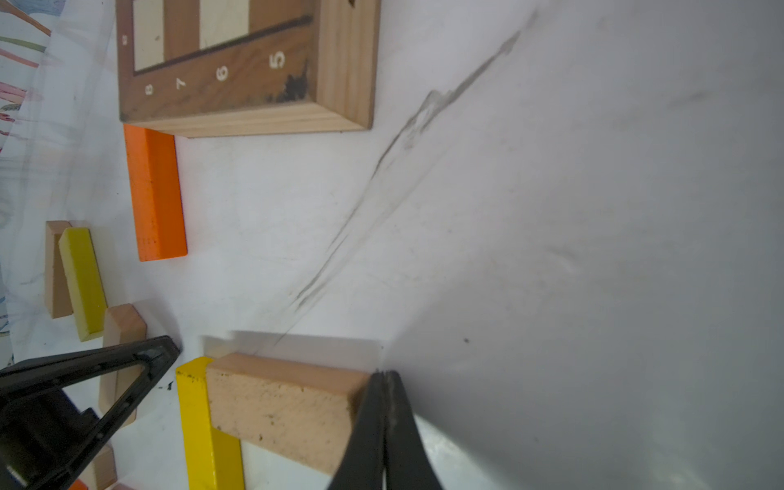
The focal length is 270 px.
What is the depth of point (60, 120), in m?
0.262
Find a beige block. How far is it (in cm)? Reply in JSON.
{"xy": [287, 405], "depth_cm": 10.1}
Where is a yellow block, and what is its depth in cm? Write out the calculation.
Pixel: (80, 266)
Edges: (72, 227), (96, 337)
Size in pixels = sqrt((96 - 72)^2 + (337 - 227)^2) = 113 px
Physical size ≈ 8.9 cm
Depth = focal length * physical size / size in pixels = 270 * 8.9 / 113 = 21.3 cm
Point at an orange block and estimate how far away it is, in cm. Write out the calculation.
Pixel: (151, 152)
Edges: (131, 193), (179, 187)
Size in pixels = sqrt((179 - 131)^2 + (193 - 187)^2) = 48 px
Physical size ≈ 2.8 cm
Depth = focal length * physical size / size in pixels = 270 * 2.8 / 48 = 15.8 cm
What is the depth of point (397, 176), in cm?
8.9
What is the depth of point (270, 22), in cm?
7.3
